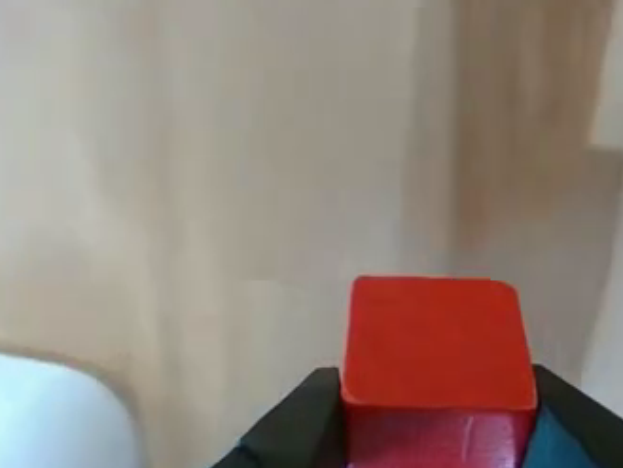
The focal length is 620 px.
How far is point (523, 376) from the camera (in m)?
0.092
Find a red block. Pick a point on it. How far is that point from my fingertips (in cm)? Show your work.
Where the fingertips would meet: at (430, 400), depth ≈ 11.0 cm
Red block: at (438, 396), depth ≈ 8.9 cm
Ahead = object depth - fingertip depth = 8.9 - 11.0 = -2.1 cm
Right of the fingertips ≈ -0.1 cm
Down from the fingertips ≈ -0.4 cm
Total distance = √(ahead² + right² + down²) = √((-2.1)² + (-0.1)² + (-0.4)²) = 2.1 cm
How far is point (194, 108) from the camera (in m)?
0.159
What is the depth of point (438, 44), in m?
0.142
